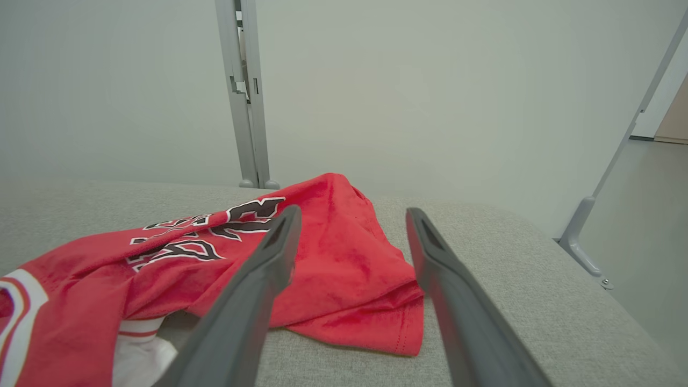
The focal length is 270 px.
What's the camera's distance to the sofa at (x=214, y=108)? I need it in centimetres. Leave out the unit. no sofa in view
Where in the image do you see a red jersey, and how far from the camera (in centimetres)? (x=344, y=252), 26.4 cm
